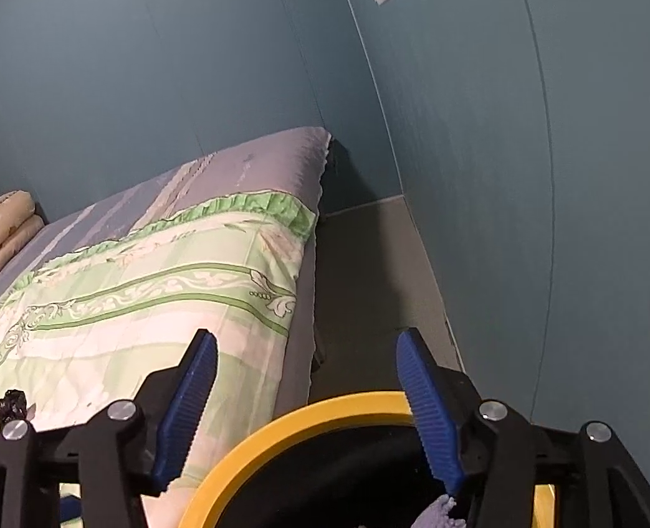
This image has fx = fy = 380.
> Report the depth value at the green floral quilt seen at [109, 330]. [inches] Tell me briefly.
Looks like 22.0 inches.
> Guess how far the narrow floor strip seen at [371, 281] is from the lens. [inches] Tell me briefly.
I'd say 52.7 inches.
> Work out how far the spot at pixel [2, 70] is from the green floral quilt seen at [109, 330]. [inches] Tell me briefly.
Approximately 83.3 inches.
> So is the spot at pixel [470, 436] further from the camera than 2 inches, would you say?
Yes.
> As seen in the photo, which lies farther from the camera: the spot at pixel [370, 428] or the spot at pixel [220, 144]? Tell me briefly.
It would be the spot at pixel [220, 144].
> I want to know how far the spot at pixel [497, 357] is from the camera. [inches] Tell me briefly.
Estimated at 20.4 inches.
